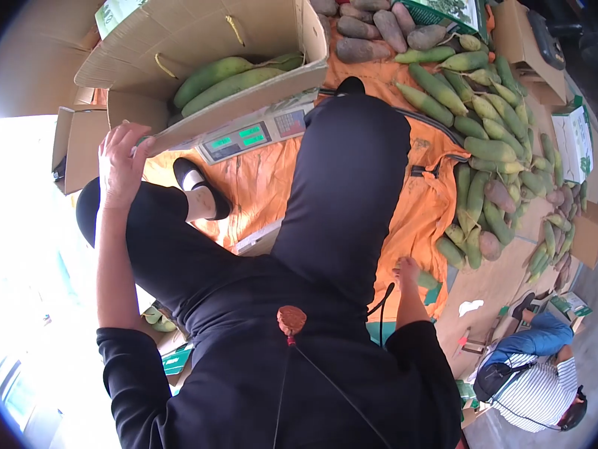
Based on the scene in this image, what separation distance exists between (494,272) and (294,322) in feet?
3.26

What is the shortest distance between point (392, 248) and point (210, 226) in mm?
589

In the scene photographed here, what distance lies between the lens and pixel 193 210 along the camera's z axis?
1.680ft

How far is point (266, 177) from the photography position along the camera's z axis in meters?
0.64

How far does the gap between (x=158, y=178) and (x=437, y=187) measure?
90.9cm

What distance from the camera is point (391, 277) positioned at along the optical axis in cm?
76.2

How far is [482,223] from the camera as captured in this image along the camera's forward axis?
559 millimetres

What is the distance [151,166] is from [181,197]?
0.32 metres

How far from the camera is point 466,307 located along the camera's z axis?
78.5 cm

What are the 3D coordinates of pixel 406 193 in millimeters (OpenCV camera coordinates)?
(336, -96, 656)

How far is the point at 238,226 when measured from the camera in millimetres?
687

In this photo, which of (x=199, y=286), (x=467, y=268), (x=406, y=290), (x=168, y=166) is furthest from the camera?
(x=467, y=268)

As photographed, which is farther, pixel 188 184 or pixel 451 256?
pixel 451 256

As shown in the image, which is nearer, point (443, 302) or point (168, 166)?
point (168, 166)

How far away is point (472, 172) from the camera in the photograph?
569mm

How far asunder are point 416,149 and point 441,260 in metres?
0.41

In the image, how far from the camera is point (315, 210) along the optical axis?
0.26 m

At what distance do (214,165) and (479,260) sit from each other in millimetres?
925

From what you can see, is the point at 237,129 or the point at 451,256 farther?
the point at 451,256

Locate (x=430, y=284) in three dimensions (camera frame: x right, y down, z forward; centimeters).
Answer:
(47.1, 21.7, 70.4)

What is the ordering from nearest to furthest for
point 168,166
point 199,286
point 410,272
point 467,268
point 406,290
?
1. point 199,286
2. point 406,290
3. point 410,272
4. point 168,166
5. point 467,268

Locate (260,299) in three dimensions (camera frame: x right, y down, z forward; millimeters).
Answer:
(-53, 101, 297)

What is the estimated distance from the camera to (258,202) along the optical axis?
64.6cm
